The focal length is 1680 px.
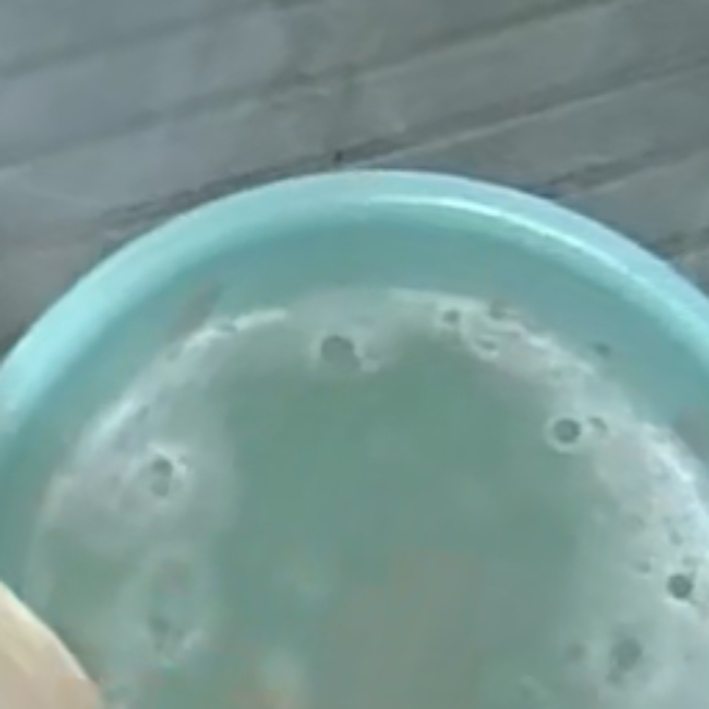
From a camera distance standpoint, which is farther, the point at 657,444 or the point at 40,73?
the point at 40,73

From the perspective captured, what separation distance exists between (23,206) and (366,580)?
0.881 ft

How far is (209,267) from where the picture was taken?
0.723 meters

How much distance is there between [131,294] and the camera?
707 mm

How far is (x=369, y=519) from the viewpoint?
755 mm

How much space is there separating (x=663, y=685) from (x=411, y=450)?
0.145 meters

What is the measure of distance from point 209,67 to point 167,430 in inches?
9.42

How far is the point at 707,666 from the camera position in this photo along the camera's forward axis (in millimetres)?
741

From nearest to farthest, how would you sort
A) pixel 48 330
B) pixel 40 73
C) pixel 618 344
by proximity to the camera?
pixel 48 330 < pixel 618 344 < pixel 40 73

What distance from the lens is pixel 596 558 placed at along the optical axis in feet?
2.470

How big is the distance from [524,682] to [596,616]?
0.139ft

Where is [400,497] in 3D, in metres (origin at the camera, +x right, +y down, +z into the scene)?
(0.020, 0.063, 0.758)

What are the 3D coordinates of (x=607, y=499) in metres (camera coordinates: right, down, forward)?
(0.111, 0.063, 0.758)

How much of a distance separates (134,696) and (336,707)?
8.6 cm

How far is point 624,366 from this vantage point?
76.9 centimetres

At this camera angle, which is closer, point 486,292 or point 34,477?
point 34,477

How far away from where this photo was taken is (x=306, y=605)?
2.438ft

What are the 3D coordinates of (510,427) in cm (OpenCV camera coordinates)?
(7.0, 3.2, 76.5)

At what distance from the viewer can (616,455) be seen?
2.502 ft

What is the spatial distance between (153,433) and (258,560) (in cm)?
7.2

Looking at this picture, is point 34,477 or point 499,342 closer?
point 34,477

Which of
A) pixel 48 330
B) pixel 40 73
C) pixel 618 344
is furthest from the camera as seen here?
pixel 40 73

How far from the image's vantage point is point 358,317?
29.89 inches
